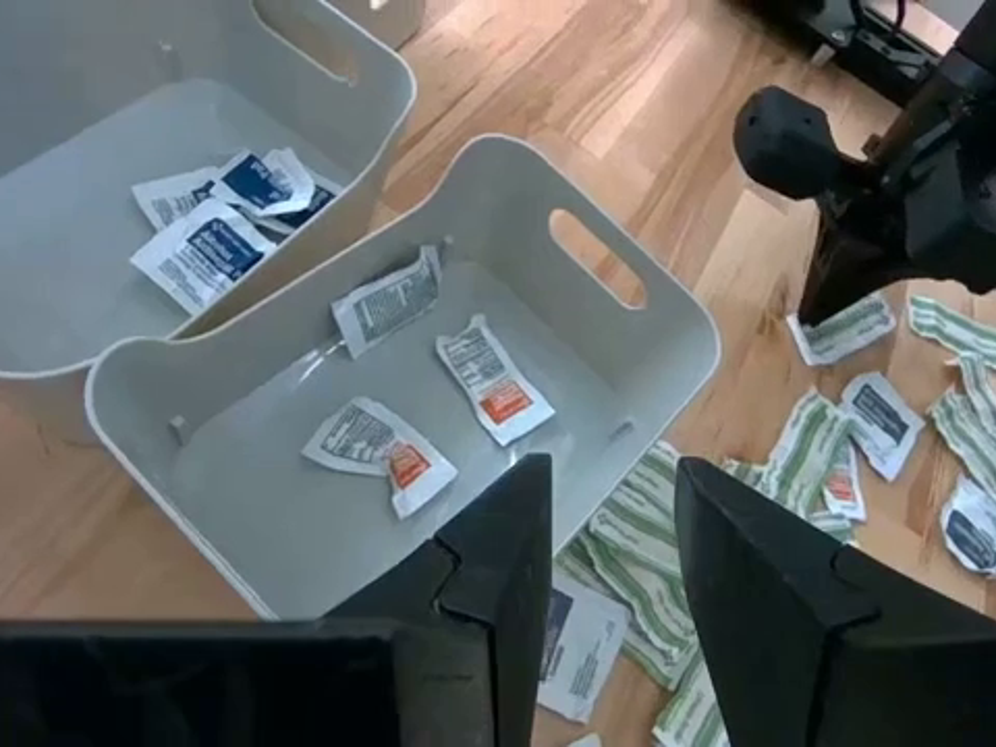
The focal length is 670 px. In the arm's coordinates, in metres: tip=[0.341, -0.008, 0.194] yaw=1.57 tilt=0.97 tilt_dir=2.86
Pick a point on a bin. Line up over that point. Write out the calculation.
Bin: pixel (208, 405)
Where the gripper would land: (402, 671)
Error right in the picture ~ -0.089 m
Error up in the picture ~ 0.089 m
Picture right, in the arm's axes = (cos(yaw), sin(yaw)) = (cos(1.57), sin(1.57)) = (0.001, 1.000)
Picture up, in the arm's axes = (-sin(yaw), cos(yaw)) = (-1.000, 0.001)
Move = error right * picture right + error up * picture up = -0.089 * (0.001, 1.000) + 0.089 * (-1.000, 0.001) = (-0.089, -0.089) m
Target = tip + move = (0.341, -0.008) + (-0.089, -0.089) = (0.252, -0.097) m
Distance to move = sqrt((-0.089)**2 + (-0.089)**2) = 0.126 m
Lined up before the move (within 0.02 m)? 0.126 >= 0.02, so no
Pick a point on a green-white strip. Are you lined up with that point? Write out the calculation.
Green-white strip: pixel (936, 322)
Where the gripper would land: (402, 671)
Error right in the picture ~ 0.326 m
Error up in the picture ~ 0.229 m
Picture right, in the arm's axes = (cos(yaw), sin(yaw)) = (cos(1.57), sin(1.57)) = (0.001, 1.000)
Picture up, in the arm's axes = (-sin(yaw), cos(yaw)) = (-1.000, 0.001)
Move = error right * picture right + error up * picture up = 0.326 * (0.001, 1.000) + 0.229 * (-1.000, 0.001) = (-0.229, 0.326) m
Target = tip + move = (0.341, -0.008) + (-0.229, 0.326) = (0.112, 0.318) m
Distance to move = sqrt((-0.229)**2 + 0.326**2) = 0.398 m
Lined up (within 0.02 m)? 0.398 >= 0.02, so no
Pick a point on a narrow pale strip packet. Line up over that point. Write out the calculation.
Narrow pale strip packet: pixel (864, 322)
Where the gripper would land: (402, 671)
Error right in the picture ~ 0.263 m
Error up in the picture ~ 0.215 m
Picture right, in the arm's axes = (cos(yaw), sin(yaw)) = (cos(1.57), sin(1.57)) = (0.001, 1.000)
Picture up, in the arm's axes = (-sin(yaw), cos(yaw)) = (-1.000, 0.001)
Move = error right * picture right + error up * picture up = 0.263 * (0.001, 1.000) + 0.215 * (-1.000, 0.001) = (-0.215, 0.263) m
Target = tip + move = (0.341, -0.008) + (-0.215, 0.263) = (0.126, 0.255) m
Distance to move = sqrt((-0.215)**2 + 0.263**2) = 0.340 m
Lined up before the move (within 0.02 m)? 0.340 >= 0.02, so no
